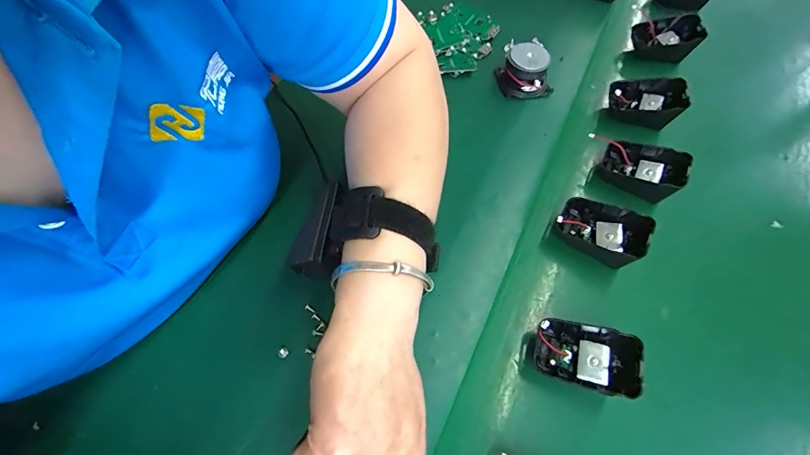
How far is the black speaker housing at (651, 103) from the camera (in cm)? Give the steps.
Opposite edges: (602, 109), (687, 108)
Real size ≈ 8.9 cm
Size in pixels = √((687 - 602)² + (109 - 108)²) = 85 px
Focal length ≈ 380 px
Depth = focal length · real size / size in pixels = 380 · 8.9 / 85 = 39.8 cm
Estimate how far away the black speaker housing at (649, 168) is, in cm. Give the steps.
Opposite edges: (601, 159), (687, 183)
Real size ≈ 8.4 cm
Size in pixels = √((687 - 601)² + (183 - 159)²) = 89 px
Depth = focal length · real size / size in pixels = 380 · 8.4 / 89 = 35.9 cm
